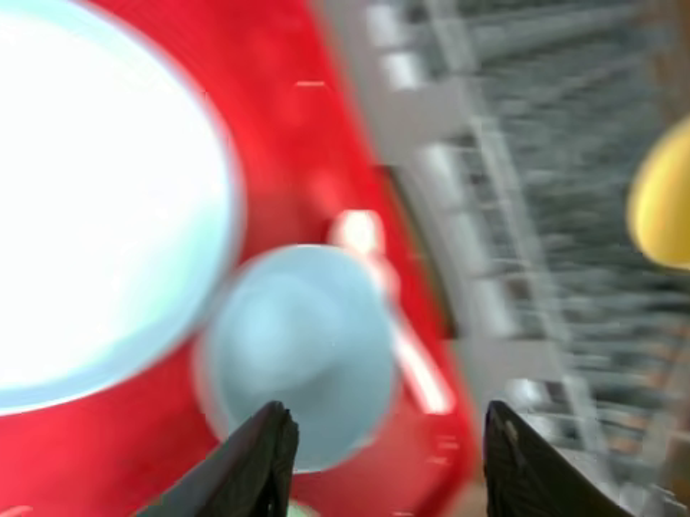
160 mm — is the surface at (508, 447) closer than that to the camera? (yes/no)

yes

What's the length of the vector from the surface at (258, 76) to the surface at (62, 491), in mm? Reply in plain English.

Best guess: 244 mm.

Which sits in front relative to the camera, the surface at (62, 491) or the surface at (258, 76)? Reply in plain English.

The surface at (62, 491), by the look of it.

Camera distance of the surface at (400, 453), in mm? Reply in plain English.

I'd estimate 335 mm.

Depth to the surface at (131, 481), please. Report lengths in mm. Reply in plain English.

Depth: 237 mm.

